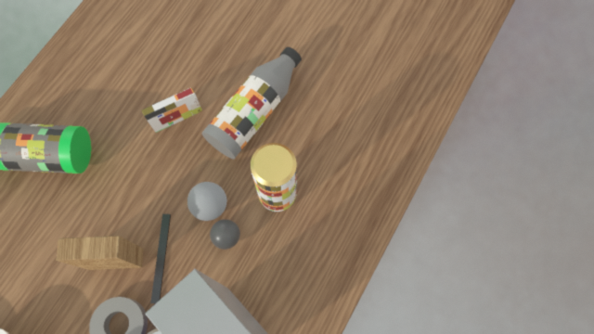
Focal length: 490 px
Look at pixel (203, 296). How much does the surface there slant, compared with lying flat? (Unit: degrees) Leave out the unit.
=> 0
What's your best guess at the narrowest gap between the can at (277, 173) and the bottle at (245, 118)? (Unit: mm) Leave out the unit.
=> 47
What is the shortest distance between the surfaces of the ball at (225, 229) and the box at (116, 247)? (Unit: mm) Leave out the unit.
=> 94
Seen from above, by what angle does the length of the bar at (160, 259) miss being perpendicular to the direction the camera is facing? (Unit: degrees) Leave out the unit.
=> 87
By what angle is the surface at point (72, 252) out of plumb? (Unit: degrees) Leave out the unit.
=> 90
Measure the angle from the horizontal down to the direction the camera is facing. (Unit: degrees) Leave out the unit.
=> 72
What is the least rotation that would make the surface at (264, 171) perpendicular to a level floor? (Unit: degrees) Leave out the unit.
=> 90
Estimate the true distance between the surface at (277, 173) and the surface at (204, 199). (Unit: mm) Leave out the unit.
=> 128
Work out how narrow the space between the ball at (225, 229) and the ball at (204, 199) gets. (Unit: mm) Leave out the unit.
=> 5
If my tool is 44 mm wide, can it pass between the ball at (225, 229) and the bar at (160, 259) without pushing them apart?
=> Yep
